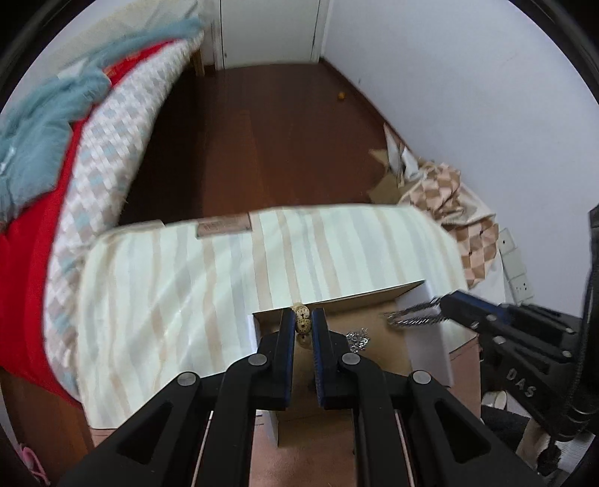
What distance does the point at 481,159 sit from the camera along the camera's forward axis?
0.600 m

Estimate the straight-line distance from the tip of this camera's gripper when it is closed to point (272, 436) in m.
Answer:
0.115

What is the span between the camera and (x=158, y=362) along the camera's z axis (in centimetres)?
20.5

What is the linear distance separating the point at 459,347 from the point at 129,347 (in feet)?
1.434

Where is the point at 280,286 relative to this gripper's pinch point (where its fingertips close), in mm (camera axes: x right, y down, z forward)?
(-24, 3, 133)

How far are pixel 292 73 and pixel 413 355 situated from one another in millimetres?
1998

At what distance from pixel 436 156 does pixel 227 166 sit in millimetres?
940

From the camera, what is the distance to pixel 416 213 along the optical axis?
32.9 centimetres

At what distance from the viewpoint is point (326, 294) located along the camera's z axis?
0.881ft

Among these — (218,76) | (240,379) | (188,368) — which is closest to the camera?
(240,379)

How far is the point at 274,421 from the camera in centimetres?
16.3

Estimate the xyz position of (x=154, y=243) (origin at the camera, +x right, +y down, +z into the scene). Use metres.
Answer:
(-0.202, -0.015, 0.269)

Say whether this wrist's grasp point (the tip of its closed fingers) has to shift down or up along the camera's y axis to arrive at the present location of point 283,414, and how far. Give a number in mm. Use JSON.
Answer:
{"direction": "down", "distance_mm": 139}

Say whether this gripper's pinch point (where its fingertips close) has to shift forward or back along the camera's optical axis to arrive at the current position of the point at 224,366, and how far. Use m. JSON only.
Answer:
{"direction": "forward", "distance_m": 0.087}

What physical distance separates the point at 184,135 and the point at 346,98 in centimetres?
108.8

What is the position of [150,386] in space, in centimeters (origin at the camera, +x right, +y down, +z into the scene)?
(-17.3, 15.1, 18.8)

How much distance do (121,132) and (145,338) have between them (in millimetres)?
481

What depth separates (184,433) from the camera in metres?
0.040

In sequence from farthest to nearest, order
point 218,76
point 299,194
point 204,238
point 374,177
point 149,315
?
1. point 218,76
2. point 374,177
3. point 299,194
4. point 204,238
5. point 149,315

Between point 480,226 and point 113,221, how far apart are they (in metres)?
0.969

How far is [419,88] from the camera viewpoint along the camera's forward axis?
2.505 ft

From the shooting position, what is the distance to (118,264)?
0.247 m

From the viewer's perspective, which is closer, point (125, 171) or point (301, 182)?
point (125, 171)

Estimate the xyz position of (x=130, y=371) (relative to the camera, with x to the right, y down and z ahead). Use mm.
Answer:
(-206, 141, 192)

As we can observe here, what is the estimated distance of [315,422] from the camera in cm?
20.3

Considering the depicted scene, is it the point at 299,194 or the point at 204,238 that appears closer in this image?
the point at 204,238

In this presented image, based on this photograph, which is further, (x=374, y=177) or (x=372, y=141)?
(x=372, y=141)
